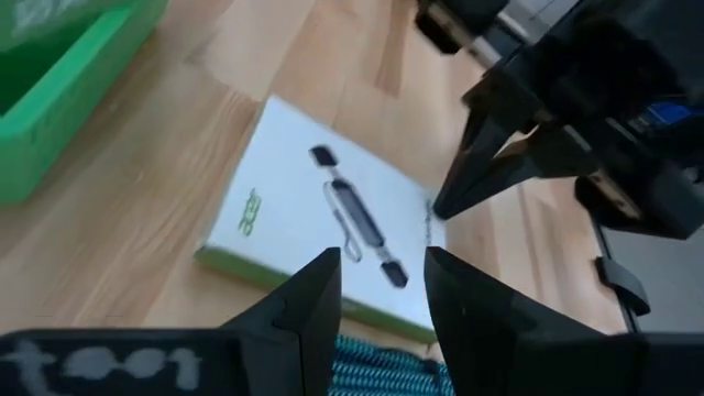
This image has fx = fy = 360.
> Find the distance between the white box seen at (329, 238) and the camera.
15.6 centimetres
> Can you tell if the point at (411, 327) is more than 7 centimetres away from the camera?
yes
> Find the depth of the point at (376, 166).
19.7 centimetres
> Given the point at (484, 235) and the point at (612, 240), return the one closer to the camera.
the point at (484, 235)
